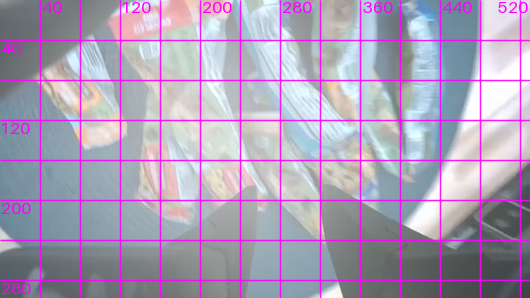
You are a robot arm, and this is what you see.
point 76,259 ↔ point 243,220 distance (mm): 47
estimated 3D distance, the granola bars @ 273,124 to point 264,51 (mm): 43
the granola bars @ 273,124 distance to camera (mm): 164
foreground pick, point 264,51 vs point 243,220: point 243,220
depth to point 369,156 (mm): 208
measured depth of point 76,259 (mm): 35
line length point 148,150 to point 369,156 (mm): 158
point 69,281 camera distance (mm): 35
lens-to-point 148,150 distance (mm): 153
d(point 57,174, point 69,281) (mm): 161
